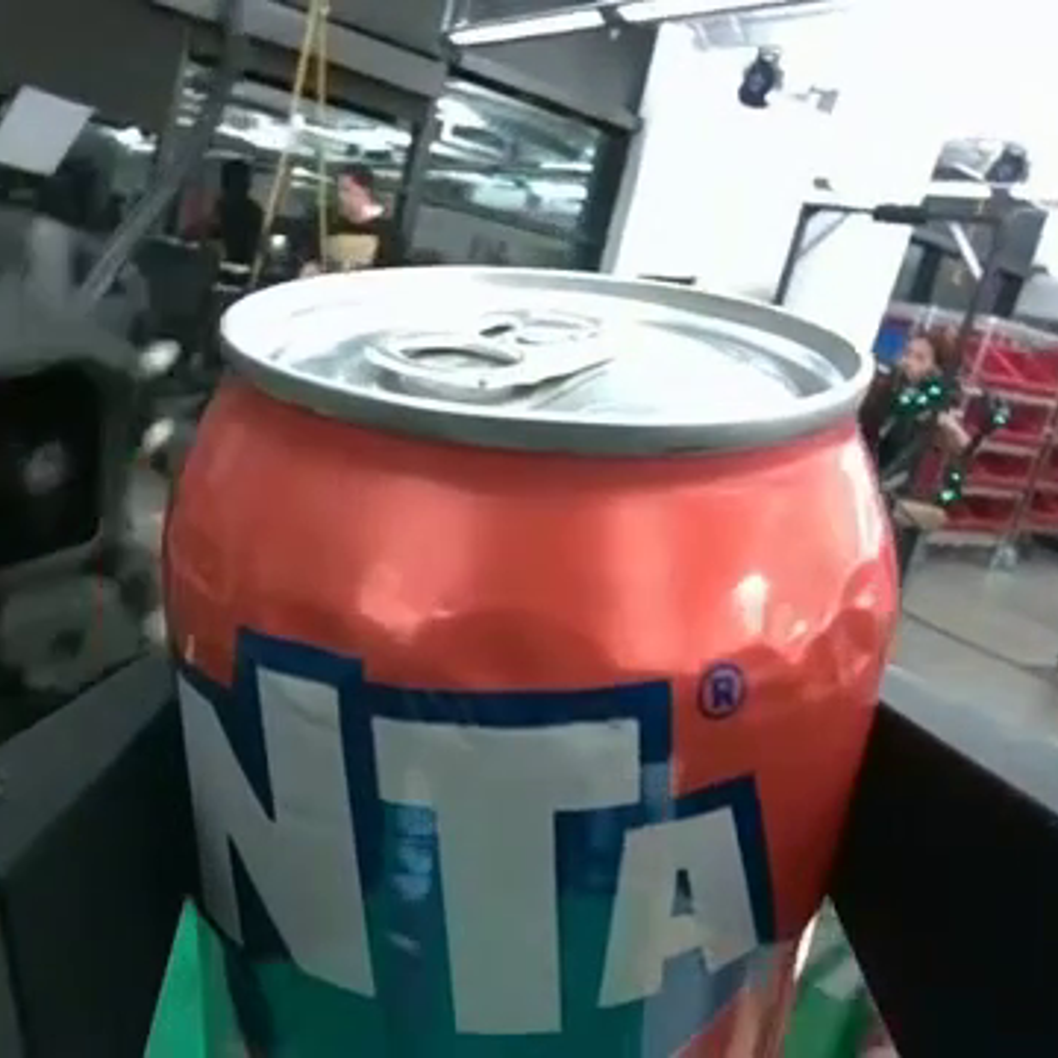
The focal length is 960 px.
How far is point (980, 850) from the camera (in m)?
0.072
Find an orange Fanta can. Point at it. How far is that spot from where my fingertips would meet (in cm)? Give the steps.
Where the fingertips would meet: at (518, 683), depth: about 10.9 cm
Orange Fanta can: at (521, 677), depth: about 6.0 cm
Ahead = object depth - fingertip depth = 6.0 - 10.9 = -4.9 cm
Right of the fingertips: about -0.5 cm
Down from the fingertips: about -0.9 cm
Total distance = sqrt(ahead^2 + right^2 + down^2) = sqrt((-4.9)^2 + (-0.5)^2 + (-0.9)^2) = 5.0 cm
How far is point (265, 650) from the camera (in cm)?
6.5
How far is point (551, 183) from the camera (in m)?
5.153
